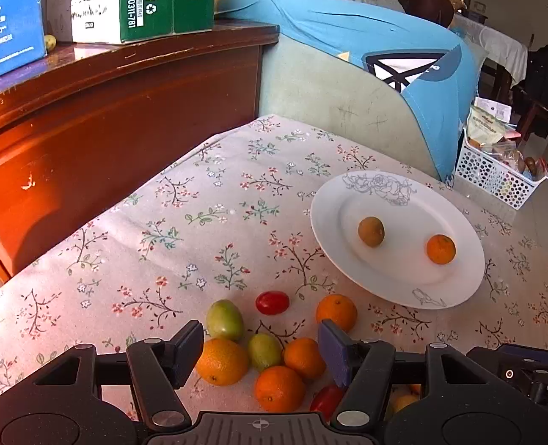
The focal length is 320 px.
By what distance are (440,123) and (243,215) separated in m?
0.293

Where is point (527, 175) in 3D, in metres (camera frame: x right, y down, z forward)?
(1.038, -0.219, 0.975)

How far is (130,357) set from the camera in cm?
8.3

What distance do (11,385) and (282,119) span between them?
0.496 meters

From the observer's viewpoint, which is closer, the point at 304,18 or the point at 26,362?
the point at 26,362

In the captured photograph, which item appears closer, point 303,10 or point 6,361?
point 6,361

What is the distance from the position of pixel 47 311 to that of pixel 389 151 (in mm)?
471

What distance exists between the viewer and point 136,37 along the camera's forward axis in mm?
247

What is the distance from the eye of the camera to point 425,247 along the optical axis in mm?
314

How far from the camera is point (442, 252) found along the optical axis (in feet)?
0.926

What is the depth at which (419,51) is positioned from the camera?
1.117ft

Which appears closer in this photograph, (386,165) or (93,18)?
(93,18)

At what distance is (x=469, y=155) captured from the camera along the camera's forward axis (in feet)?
3.595

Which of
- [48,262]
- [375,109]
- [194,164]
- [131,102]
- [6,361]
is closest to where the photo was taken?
[6,361]

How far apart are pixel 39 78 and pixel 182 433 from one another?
10.68 inches

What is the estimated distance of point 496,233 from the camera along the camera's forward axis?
35.1cm

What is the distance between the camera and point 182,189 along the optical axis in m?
0.355

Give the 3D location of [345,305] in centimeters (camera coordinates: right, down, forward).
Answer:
(5.4, 6.2, 22.8)

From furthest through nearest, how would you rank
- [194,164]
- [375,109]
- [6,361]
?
[375,109] > [194,164] > [6,361]

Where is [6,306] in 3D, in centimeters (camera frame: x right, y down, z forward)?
(-24.9, 7.2, 20.7)

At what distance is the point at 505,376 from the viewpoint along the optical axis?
0.439 feet

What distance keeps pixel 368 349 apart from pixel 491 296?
0.908ft

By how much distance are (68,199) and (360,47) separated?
1.349 feet
